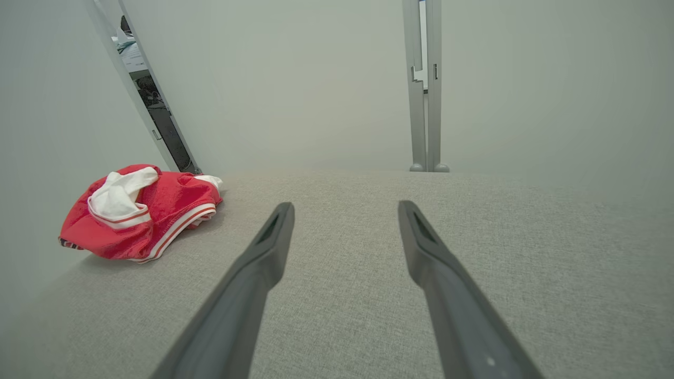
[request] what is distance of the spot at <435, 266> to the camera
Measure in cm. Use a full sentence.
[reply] The distance between the camera and the spot at <435, 266> comes out to 7.9 centimetres.
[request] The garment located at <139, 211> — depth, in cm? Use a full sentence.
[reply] Relative to the camera, the garment located at <139, 211> sits at a depth of 34.6 centimetres.
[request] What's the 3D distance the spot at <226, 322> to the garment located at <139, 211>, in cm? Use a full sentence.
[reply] A string stretched from the spot at <226, 322> to the garment located at <139, 211> would measure 37.3 centimetres.
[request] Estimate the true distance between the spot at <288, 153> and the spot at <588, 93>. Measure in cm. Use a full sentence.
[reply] As the crow flies, the spot at <288, 153> to the spot at <588, 93> is 80.6 centimetres.
